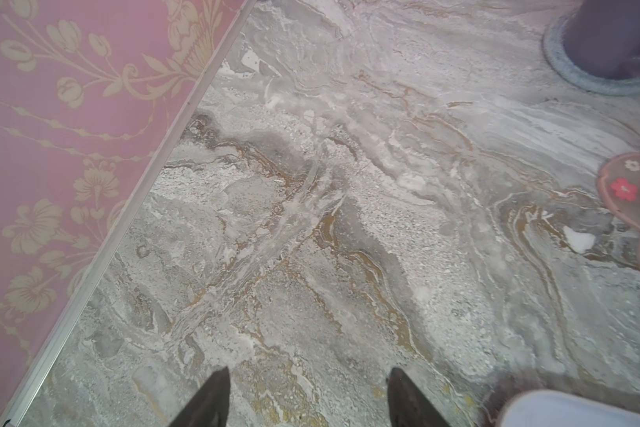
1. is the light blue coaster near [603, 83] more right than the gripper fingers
Yes.
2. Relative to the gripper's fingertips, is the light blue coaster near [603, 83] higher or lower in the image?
Higher.
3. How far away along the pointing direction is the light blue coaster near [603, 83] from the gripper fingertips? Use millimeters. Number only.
203
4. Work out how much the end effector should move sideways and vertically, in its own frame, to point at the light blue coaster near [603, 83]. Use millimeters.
269 to the right, 92 up
